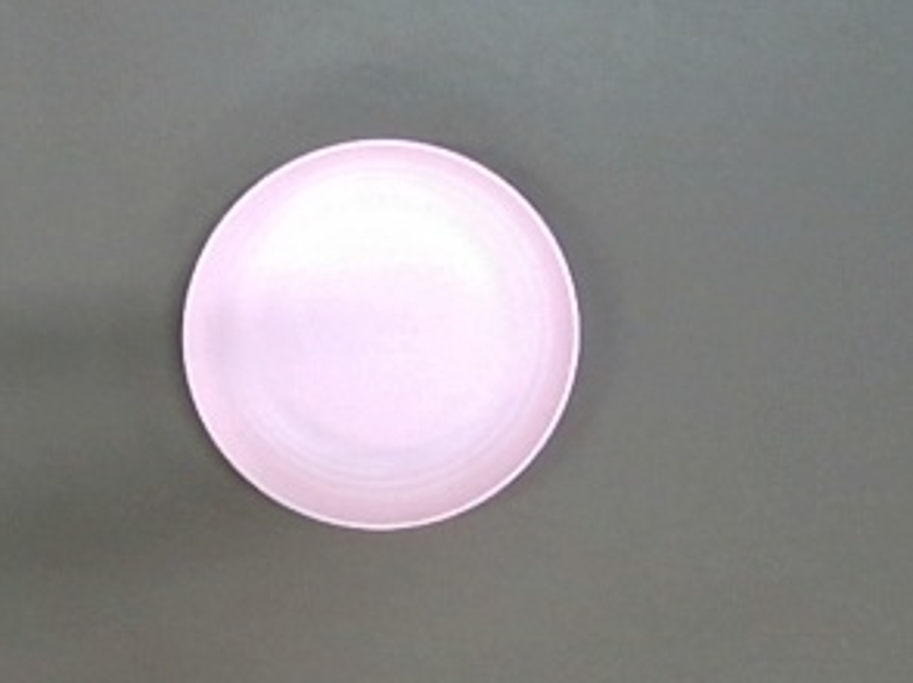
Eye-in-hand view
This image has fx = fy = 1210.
Input: width check, the pink plate at (380, 336) vs 5in: is it wider
Yes or no?
Output: yes
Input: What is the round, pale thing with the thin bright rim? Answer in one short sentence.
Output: It looks like a light pink plate or shallow dish.
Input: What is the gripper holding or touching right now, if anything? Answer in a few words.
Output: Nothing; no gripper is visible
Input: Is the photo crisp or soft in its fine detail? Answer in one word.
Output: Soft
